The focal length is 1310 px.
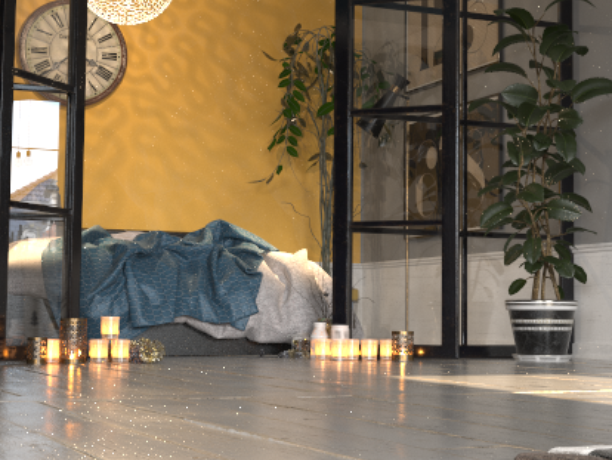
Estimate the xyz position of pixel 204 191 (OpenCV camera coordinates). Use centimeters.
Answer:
(-69, -26, 899)

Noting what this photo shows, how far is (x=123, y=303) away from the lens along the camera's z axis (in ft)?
21.0

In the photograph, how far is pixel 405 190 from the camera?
6326mm

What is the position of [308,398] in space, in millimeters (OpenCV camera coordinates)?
(6, 406, 3160)

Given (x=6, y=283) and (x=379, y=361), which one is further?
(x=379, y=361)

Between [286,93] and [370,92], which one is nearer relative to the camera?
[370,92]

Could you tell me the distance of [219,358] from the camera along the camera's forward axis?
6343 mm

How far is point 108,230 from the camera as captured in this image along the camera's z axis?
862cm

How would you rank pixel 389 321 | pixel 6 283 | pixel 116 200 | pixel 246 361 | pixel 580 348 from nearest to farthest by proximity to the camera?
pixel 6 283, pixel 246 361, pixel 389 321, pixel 580 348, pixel 116 200

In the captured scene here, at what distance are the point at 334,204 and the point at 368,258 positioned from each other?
318 mm

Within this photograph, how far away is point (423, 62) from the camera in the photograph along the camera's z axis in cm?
633

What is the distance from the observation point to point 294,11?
933 cm

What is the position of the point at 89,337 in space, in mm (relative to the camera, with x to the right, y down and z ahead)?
(-1047, 522, 6386)

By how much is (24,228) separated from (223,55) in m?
3.81

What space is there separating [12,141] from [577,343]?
10.4ft

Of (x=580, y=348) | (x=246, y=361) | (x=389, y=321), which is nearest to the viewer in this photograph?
(x=246, y=361)

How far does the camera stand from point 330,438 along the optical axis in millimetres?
2090

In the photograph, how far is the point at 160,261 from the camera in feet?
21.8

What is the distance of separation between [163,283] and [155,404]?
12.0 feet

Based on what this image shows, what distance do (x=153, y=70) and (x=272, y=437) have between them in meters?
7.02

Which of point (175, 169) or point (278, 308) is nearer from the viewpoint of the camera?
point (278, 308)

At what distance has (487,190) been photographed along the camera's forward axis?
6.41 m

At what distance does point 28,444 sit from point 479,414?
3.37 feet
